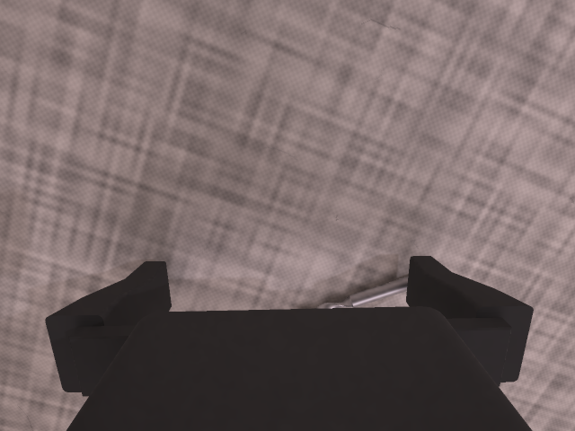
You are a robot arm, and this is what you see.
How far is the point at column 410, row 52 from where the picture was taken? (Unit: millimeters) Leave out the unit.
138
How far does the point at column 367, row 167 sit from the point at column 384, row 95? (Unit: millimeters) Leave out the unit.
30
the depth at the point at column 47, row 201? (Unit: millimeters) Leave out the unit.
151
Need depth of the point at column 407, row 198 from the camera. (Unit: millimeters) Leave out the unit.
157
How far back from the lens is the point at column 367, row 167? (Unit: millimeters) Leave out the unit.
152
